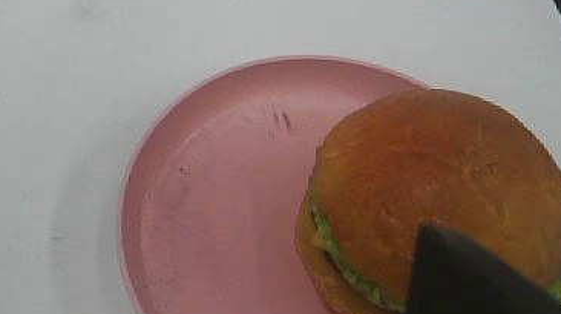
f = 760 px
the burger forward separation from fingertips along the gripper's axis = 16.1 cm.
fingertip plane to the pink plate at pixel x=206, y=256 = 22.8 cm.
the pink plate offset from gripper (L/R) = 1.2 cm right.
